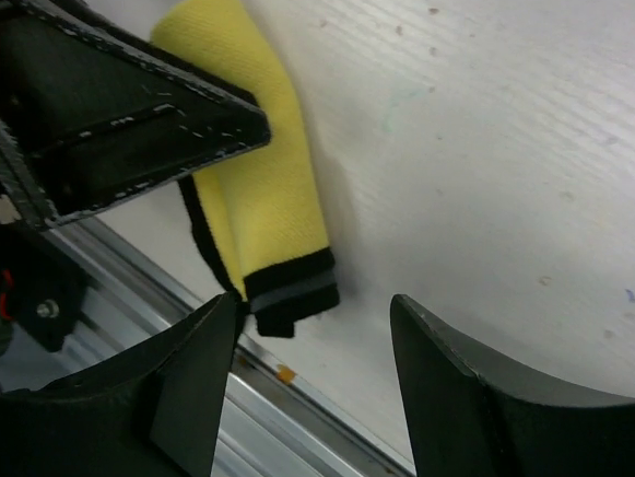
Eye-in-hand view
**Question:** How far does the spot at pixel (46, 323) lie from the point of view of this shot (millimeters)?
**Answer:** 301 mm

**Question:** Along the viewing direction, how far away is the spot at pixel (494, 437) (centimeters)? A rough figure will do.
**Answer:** 6 cm

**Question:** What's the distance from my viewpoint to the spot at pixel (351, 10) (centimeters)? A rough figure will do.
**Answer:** 20 cm

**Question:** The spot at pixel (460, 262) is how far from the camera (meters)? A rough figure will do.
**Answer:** 0.19 m

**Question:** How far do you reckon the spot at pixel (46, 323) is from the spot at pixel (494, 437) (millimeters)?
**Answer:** 325 mm

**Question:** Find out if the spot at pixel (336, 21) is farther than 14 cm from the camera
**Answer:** yes

